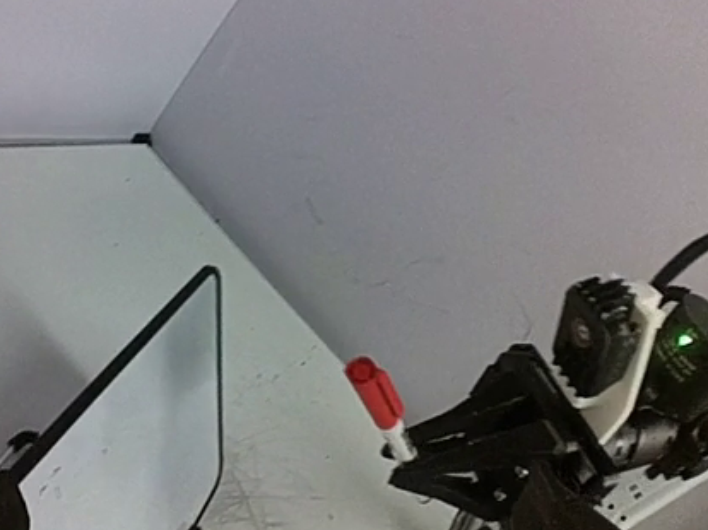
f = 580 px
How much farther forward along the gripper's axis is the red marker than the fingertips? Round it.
about 10 cm
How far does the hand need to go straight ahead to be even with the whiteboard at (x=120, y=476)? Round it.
about 13 cm
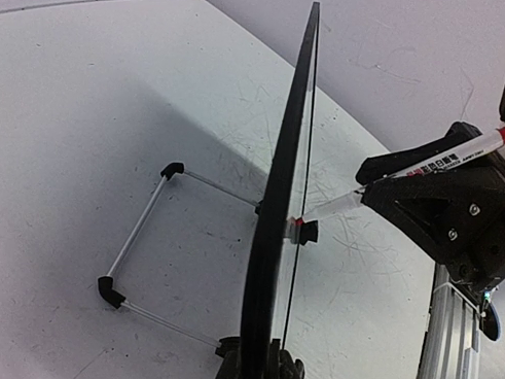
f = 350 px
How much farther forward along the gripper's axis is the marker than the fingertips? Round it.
about 9 cm
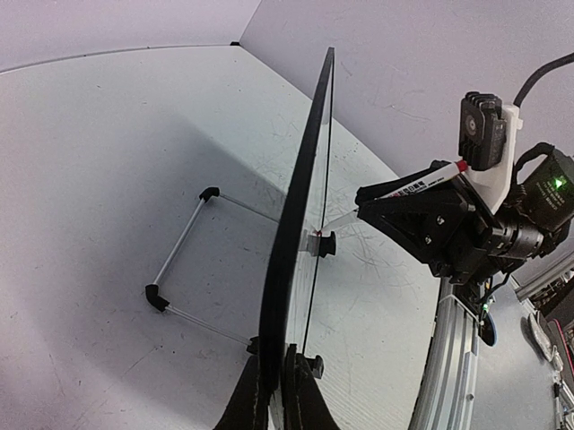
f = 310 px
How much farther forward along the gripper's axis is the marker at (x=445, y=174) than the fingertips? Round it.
about 13 cm
